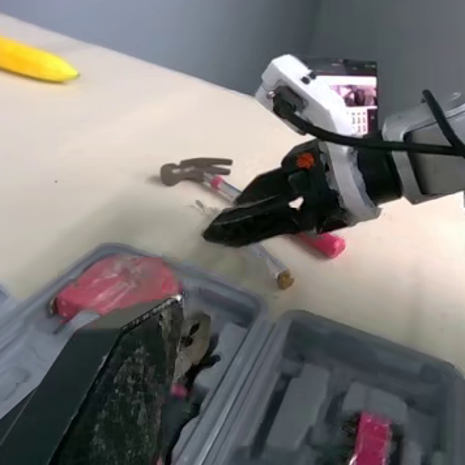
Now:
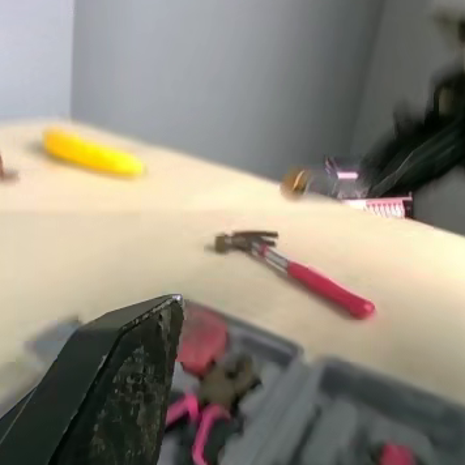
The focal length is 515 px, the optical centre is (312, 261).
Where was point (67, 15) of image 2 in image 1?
out of view
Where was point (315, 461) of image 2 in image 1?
[283, 441]
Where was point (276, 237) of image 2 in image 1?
[230, 164]
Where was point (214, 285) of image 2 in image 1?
[164, 221]
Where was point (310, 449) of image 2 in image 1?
[277, 427]
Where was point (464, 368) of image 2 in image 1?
[436, 312]
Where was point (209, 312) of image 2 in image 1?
[158, 261]
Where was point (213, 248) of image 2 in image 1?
[159, 180]
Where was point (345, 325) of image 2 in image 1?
[310, 268]
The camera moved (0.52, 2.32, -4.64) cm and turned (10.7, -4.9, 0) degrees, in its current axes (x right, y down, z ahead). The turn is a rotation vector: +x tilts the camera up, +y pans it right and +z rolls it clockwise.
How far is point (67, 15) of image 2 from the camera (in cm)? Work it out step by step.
In image 1: out of view, so can't triangulate
Depth by eye ≈ 86.9 cm
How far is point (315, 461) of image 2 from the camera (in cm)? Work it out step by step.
In image 1: (283, 441)
Lens distortion: small
Without the rotation = (283, 441) rotated by (-10.7, 4.9, 0) degrees = (327, 558)
Disparity in y = 558 - 461 = 97 px
Pixels from centre = 558 - 261 = 297 px
Depth = (focal length · move down - pixels from centre · move ahead) / disparity = (515 · 2.32 - 297 · (-4.64)) / 97 = (1194.8 - (-1378.08)) / 97 = 2572.88 / 97 = 26.5 cm
